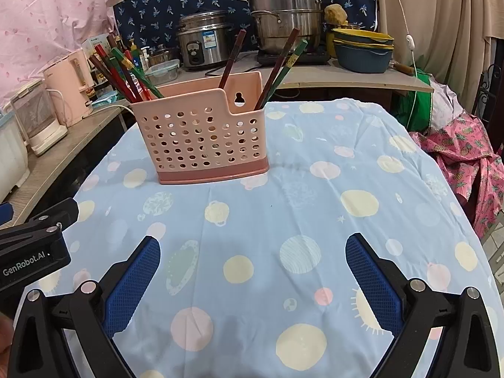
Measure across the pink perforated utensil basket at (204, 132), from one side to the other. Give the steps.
Actual size: about 15.9 cm
Opposite edges: (194, 79), (209, 181)
Size in the image = sqrt((209 - 194)^2 + (181 - 79)^2) = 103 px
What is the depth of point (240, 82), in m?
0.322
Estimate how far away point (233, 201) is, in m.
0.314
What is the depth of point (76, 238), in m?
0.277
